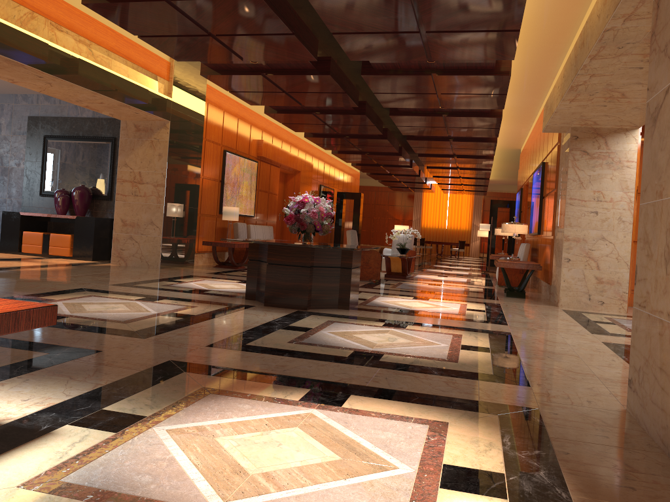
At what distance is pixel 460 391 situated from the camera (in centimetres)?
351

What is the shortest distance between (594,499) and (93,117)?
1236 cm

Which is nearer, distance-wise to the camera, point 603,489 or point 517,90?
point 603,489

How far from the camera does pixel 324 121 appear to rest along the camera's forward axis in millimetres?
12553

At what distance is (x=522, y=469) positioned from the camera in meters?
2.36

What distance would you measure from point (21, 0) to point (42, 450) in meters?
6.83

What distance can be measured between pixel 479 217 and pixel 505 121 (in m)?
17.8

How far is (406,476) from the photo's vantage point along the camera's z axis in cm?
221

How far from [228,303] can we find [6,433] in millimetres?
4305

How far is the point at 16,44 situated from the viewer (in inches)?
280

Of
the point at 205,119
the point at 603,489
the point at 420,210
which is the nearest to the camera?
the point at 603,489

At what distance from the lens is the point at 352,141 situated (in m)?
15.1

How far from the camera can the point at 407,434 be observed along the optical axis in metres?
2.69

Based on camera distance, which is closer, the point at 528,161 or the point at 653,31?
the point at 653,31

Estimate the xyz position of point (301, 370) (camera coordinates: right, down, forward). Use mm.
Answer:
(-219, 926, 3765)

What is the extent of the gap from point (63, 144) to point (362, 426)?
1171 centimetres

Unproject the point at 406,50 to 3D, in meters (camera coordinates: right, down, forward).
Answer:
(0.91, -2.26, 7.37)

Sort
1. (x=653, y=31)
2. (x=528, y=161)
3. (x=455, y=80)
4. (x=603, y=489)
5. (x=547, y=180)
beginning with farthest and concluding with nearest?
(x=528, y=161)
(x=547, y=180)
(x=455, y=80)
(x=653, y=31)
(x=603, y=489)

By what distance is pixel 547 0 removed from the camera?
304 inches

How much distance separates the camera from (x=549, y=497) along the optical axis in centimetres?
211

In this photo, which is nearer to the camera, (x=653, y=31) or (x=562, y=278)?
(x=653, y=31)

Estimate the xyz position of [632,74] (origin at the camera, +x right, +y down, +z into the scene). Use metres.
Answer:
(3.06, -1.58, 5.97)

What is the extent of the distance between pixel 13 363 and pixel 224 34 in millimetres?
5082
